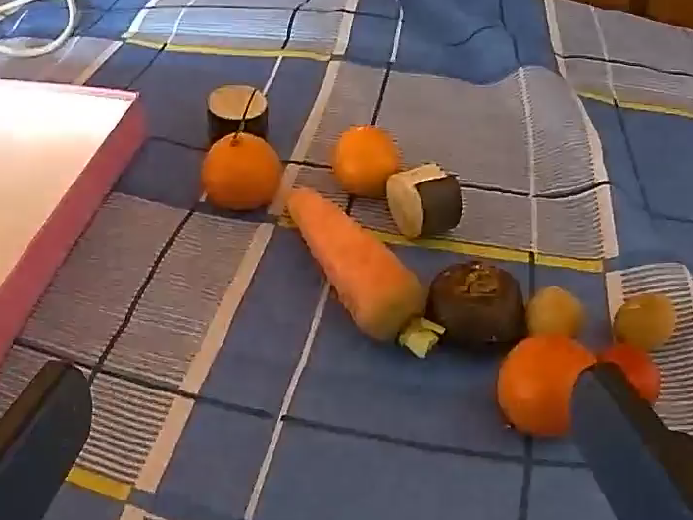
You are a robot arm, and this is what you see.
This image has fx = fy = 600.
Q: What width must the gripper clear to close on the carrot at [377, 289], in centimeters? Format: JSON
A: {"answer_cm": 2.3}
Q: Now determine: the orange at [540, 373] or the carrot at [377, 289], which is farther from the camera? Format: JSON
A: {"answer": "carrot"}
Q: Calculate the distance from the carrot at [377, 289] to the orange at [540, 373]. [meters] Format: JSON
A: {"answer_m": 0.062}
